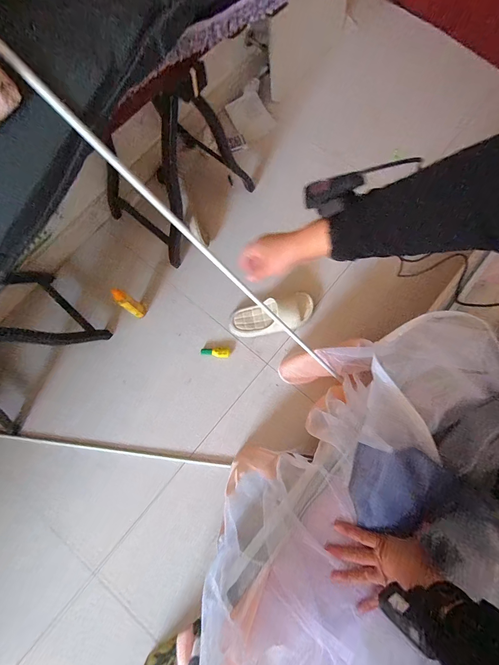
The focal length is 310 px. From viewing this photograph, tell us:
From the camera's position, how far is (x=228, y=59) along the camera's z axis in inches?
46.83

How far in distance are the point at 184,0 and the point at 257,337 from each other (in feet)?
2.596

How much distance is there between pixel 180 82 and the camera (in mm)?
595

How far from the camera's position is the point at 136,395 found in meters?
1.032

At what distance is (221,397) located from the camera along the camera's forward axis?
100.2cm

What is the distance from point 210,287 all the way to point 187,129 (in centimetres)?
54.5

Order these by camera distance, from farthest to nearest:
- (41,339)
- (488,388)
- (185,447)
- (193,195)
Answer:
(193,195) > (185,447) > (41,339) > (488,388)

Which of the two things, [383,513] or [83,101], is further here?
[83,101]

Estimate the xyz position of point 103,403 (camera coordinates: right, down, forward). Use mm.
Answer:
(-488, 238, 1025)

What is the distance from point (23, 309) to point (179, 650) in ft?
3.132

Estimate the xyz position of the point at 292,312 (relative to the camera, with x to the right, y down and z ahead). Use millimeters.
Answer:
(142, -66, 1020)

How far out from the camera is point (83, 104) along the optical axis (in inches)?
20.94

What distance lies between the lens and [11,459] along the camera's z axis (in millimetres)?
1196

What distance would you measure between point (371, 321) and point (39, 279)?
3.628ft

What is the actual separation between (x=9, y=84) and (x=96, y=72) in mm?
164

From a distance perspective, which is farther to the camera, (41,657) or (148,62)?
(41,657)

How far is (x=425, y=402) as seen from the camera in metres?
0.524

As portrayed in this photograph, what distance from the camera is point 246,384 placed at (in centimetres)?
100.2

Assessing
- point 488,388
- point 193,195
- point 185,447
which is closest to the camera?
point 488,388

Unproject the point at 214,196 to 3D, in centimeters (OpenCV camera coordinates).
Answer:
(-12.7, -49.7, 112.2)

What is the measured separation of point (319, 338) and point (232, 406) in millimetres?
366

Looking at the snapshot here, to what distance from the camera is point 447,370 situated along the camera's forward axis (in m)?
0.539
